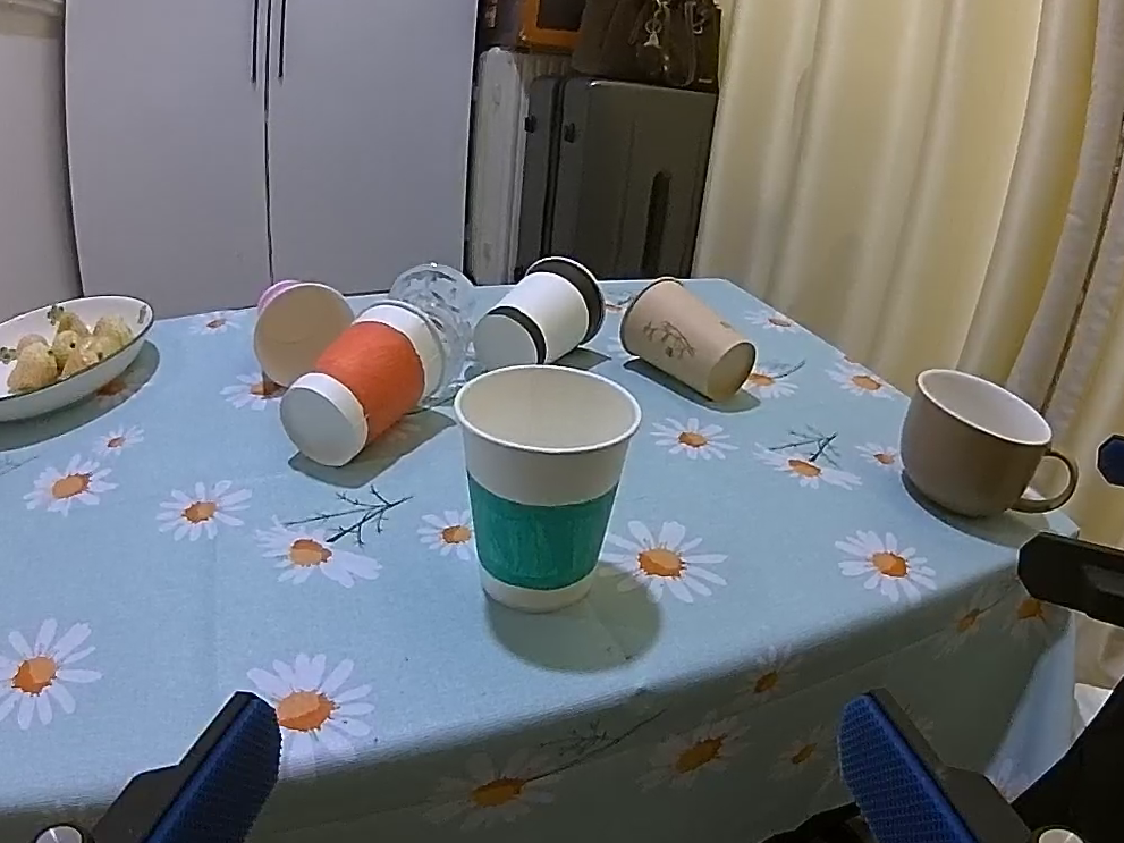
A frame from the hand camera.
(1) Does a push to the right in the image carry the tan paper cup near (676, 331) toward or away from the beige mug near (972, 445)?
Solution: toward
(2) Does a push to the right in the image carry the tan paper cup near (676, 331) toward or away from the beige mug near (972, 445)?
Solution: toward
